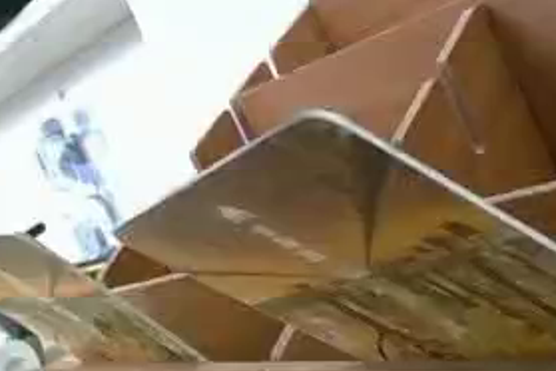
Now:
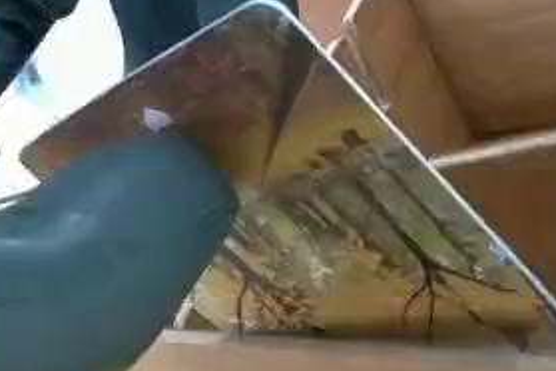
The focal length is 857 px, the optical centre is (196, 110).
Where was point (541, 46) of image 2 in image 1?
out of view
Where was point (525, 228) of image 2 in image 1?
out of view
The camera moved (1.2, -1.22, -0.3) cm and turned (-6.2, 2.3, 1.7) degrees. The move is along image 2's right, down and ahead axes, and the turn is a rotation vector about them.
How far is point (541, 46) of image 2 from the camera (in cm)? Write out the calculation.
Match in image 1: out of view, so can't triangulate
Estimated depth ≈ 17.6 cm
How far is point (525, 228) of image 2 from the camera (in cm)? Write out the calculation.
Match in image 1: out of view, so can't triangulate
Estimated depth ≈ 11.9 cm
